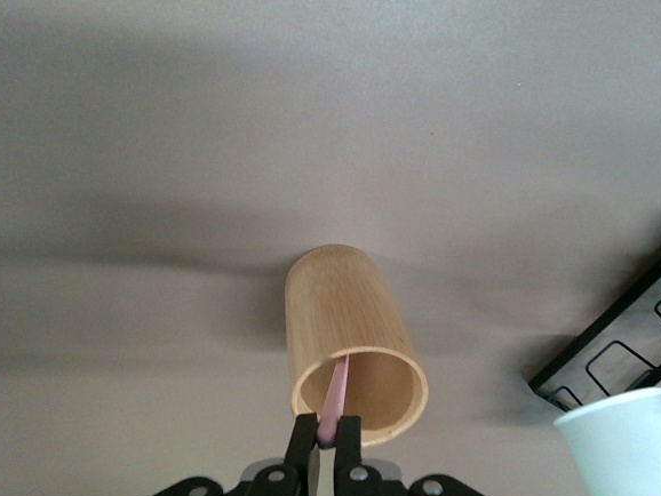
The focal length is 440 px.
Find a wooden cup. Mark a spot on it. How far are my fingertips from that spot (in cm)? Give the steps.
Where the fingertips would meet: pixel (329, 437), depth ~ 16.4 cm
Wooden cup: pixel (341, 313), depth ~ 26.1 cm
Ahead = object depth - fingertip depth = 26.1 - 16.4 = 9.7 cm
Right of the fingertips ~ 0.1 cm
Down from the fingertips ~ -3.8 cm
Straight-line distance = sqrt(ahead**2 + right**2 + down**2) = sqrt(9.7**2 + 0.1**2 + (-3.8)**2) = 10.4 cm
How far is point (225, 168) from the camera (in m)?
0.297
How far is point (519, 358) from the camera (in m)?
0.438
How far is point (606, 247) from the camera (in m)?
0.387
